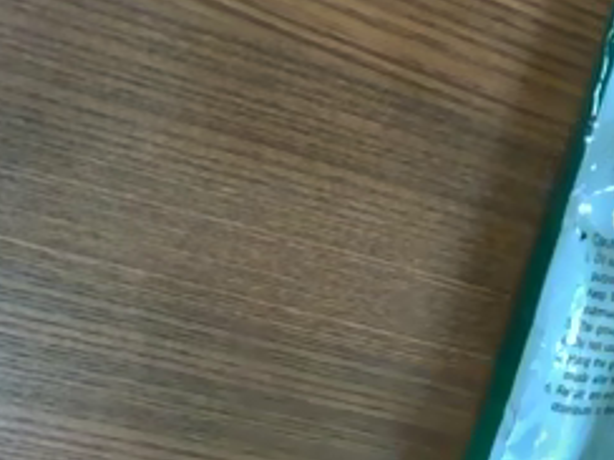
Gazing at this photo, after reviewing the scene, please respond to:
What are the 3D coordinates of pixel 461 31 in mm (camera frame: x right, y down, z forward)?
(32, -40, 161)

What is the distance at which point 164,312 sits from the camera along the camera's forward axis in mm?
173

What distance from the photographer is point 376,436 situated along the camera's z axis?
0.604 feet

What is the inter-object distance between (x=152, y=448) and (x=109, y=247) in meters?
0.045

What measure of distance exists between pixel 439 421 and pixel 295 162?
6.7cm

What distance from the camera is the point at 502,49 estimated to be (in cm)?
16.3

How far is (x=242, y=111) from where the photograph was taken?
16.3 cm

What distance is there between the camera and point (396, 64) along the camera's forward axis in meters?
0.162

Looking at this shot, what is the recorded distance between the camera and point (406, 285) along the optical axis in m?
0.175

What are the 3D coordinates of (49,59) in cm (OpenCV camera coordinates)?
(-4.8, -3.3, 15.8)

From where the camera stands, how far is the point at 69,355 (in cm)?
17.4

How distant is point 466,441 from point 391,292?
0.041m

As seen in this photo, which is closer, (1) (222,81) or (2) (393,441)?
(1) (222,81)

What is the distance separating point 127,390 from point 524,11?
114 millimetres

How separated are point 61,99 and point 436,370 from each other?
9.6 cm

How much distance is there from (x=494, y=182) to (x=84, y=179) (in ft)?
0.273

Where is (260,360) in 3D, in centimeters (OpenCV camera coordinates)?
(-0.9, 2.7, 17.8)

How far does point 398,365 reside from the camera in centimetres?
18.0

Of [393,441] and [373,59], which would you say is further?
[393,441]

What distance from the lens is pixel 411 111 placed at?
0.165 m
